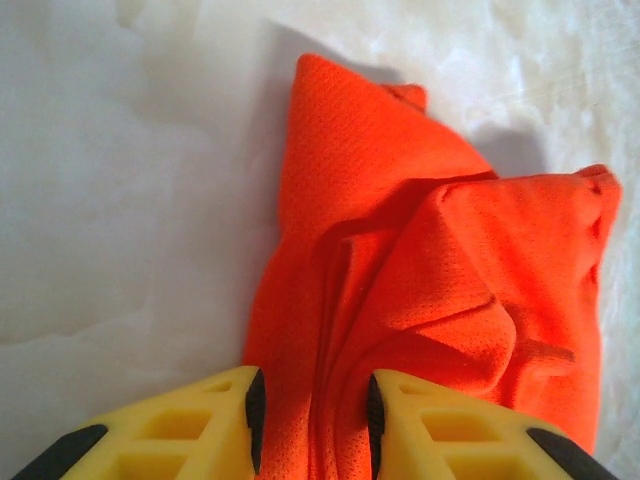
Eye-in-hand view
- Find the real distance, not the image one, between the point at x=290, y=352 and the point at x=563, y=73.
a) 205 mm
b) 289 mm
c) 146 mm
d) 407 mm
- a
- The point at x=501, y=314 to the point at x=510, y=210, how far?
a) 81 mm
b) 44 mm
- b
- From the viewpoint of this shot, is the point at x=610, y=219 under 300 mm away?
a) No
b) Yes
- b
